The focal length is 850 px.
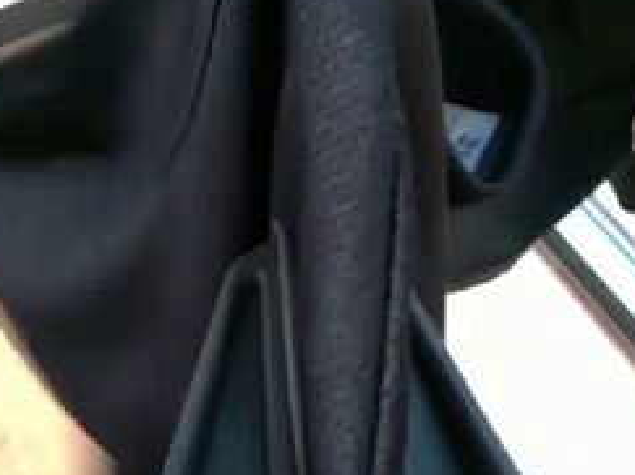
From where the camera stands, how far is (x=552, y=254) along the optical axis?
4.974ft

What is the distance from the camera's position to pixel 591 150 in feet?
2.01

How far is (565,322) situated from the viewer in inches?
56.87

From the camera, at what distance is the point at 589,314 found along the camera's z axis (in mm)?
1452

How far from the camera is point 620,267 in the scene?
4.711 ft

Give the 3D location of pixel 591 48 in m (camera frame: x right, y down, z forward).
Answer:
(0.159, -0.109, 0.519)

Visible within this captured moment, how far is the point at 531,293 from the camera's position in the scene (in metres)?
1.48

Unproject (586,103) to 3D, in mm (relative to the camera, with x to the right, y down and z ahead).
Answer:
(172, -85, 568)

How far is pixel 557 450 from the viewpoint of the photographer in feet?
4.30

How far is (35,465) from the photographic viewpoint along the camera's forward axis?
1.27 metres

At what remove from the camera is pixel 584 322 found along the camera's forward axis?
4.731ft

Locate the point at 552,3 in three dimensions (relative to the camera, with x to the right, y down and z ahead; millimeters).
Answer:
(129, -128, 492)
